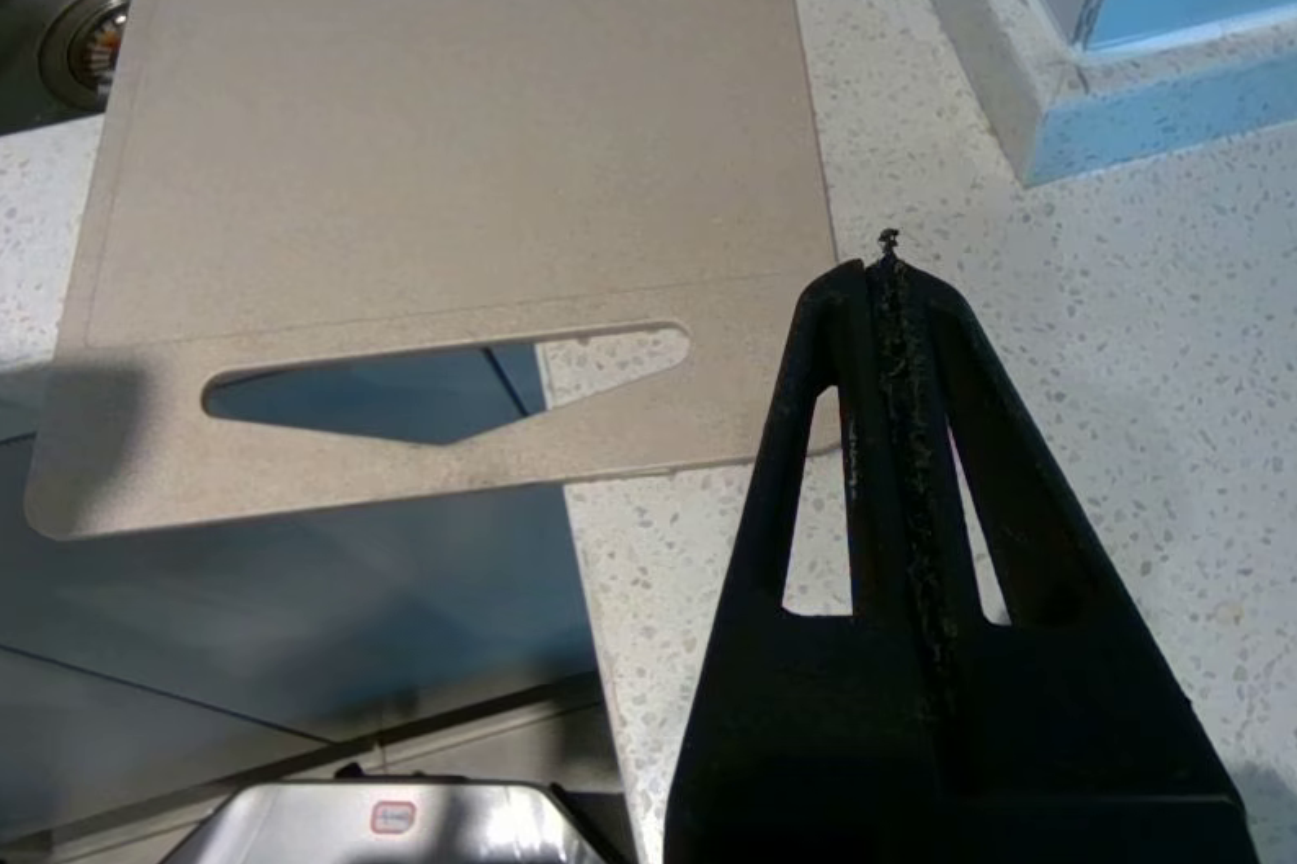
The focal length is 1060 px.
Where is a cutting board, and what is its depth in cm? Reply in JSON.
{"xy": [458, 141], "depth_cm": 33.0}
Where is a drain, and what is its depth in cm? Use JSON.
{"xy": [80, 43], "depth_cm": 66.4}
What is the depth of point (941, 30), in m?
0.37
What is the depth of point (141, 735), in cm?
66.2
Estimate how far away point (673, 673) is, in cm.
27.5
